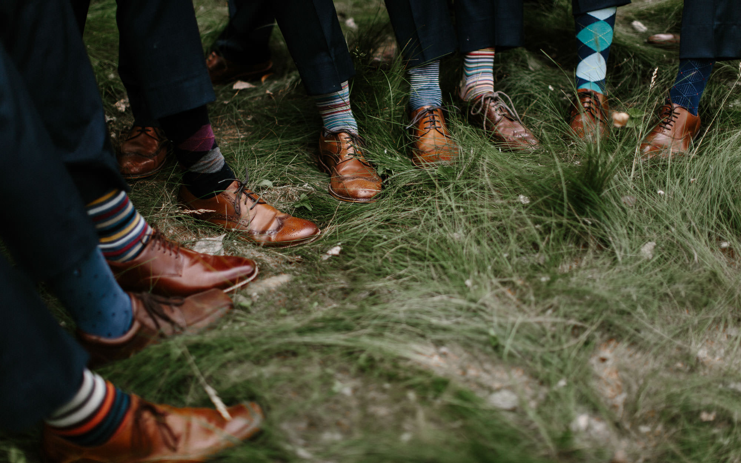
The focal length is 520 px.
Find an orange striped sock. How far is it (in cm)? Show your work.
Location: (90, 412)
Endpoints: (59, 435), (120, 390)
Size in pixels = √((120 − 59)² + (435 − 390)²) = 76 px
Actual size ≈ 10.5 cm
Depth = focal length × actual size / size in pixels = 520 × 10.5 / 76 = 71.8 cm
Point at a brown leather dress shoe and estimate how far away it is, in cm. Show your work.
Location: (157, 323)
Endpoints: (86, 349), (228, 297)
Size in pixels = √((228 − 86)² + (349 − 297)²) = 151 px
Actual size ≈ 25.8 cm
Depth = focal length × actual size / size in pixels = 520 × 25.8 / 151 = 88.8 cm
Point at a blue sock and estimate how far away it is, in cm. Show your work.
Location: (94, 297)
Endpoints: (72, 267), (120, 335)
Size in pixels = √((120 − 72)² + (335 − 267)²) = 83 px
Actual size ≈ 13.0 cm
Depth = focal length × actual size / size in pixels = 520 × 13.0 / 83 = 81.4 cm
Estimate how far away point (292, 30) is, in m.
1.303
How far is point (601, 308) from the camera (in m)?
0.911
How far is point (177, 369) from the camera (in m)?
0.835
